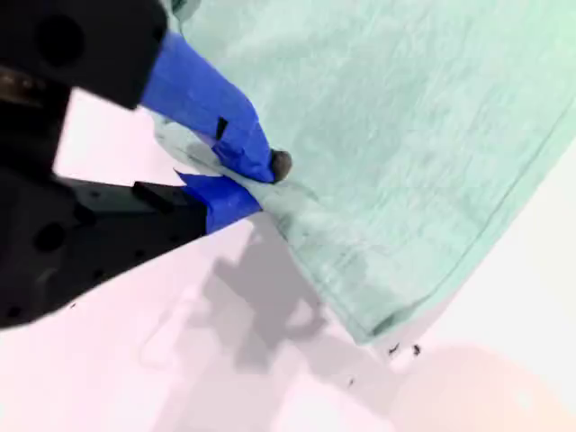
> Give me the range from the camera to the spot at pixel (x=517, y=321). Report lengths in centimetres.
Around 10.8 cm
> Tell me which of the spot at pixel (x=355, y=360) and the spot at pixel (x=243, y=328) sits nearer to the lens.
The spot at pixel (x=355, y=360)
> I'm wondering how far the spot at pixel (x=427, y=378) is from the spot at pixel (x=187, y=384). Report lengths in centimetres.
Around 9.6 cm
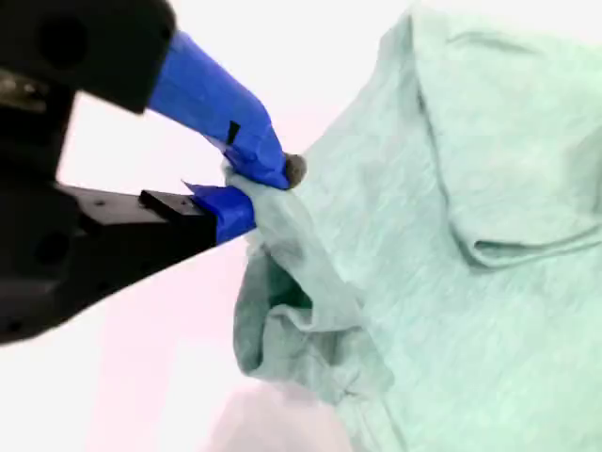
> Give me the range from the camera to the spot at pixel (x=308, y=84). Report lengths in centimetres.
Around 20.7 cm
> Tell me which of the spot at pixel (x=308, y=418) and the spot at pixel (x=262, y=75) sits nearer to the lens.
The spot at pixel (x=308, y=418)
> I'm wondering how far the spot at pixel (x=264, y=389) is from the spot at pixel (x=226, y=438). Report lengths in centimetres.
Around 3.0 cm
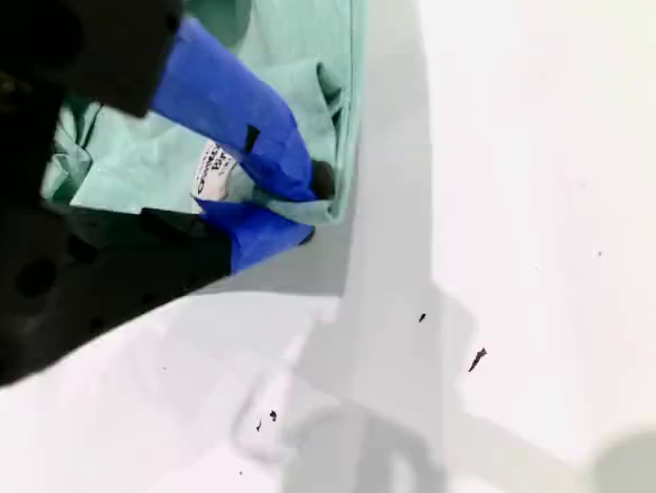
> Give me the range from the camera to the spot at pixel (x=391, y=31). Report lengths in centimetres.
Around 14.4 cm
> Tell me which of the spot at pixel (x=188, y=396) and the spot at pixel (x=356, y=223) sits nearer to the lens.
The spot at pixel (x=356, y=223)
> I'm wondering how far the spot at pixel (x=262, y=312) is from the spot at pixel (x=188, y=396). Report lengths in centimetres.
Around 5.1 cm
